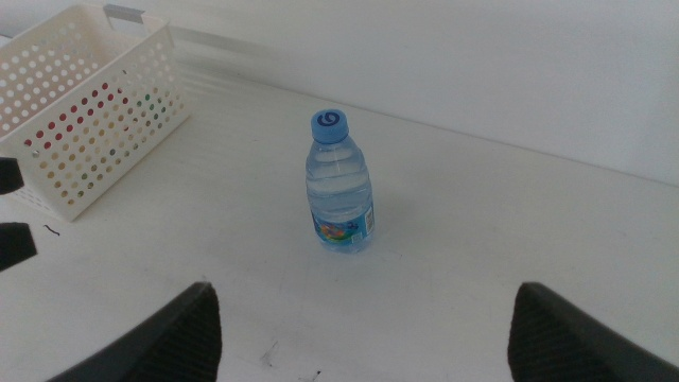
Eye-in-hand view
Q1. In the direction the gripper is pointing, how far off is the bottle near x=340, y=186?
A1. Approx. 308mm.

